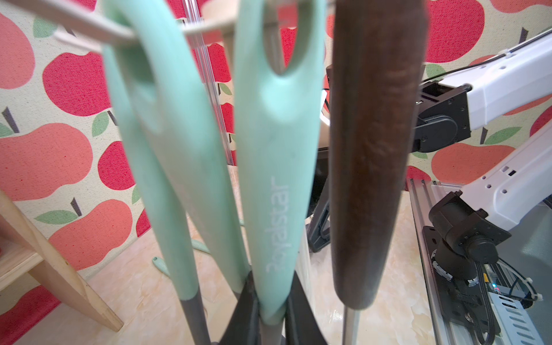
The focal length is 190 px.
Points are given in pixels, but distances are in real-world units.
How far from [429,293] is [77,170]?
795 mm

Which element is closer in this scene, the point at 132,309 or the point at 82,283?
the point at 82,283

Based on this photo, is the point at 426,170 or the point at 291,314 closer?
the point at 291,314

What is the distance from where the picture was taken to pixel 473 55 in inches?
17.76

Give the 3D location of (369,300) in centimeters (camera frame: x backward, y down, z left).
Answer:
(-8.0, 5.1, -4.0)

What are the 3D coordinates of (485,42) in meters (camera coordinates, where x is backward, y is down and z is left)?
(-0.434, -0.265, -0.480)

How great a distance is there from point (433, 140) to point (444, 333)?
0.307 metres

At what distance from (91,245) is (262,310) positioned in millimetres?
638

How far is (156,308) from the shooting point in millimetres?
393

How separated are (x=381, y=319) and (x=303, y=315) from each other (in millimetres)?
376

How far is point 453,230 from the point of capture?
1.032 feet

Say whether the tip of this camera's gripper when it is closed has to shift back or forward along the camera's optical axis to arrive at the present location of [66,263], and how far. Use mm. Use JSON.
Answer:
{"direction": "forward", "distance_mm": 194}

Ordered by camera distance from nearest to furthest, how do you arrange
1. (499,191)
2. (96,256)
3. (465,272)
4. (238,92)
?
(238,92) < (499,191) < (465,272) < (96,256)

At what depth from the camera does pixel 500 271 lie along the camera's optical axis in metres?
0.351

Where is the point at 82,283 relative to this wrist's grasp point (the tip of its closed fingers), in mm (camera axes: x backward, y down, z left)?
(-215, 123, 305)

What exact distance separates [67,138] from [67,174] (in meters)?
0.077

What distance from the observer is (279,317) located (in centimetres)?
6.6

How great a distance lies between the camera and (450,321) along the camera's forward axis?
12.47 inches

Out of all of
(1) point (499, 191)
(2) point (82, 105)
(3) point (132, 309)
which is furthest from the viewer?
(2) point (82, 105)

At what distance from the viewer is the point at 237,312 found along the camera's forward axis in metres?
0.063

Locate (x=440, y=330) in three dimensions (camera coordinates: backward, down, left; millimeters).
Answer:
(-309, 243, -270)

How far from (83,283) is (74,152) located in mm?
300

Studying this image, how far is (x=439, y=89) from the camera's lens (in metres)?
0.228

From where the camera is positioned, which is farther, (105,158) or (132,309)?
(105,158)

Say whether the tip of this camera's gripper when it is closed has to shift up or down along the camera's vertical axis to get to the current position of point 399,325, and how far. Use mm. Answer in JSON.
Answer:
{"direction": "down", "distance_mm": 194}

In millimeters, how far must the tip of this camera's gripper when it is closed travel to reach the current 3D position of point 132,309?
470

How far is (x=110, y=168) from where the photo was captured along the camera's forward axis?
0.521m
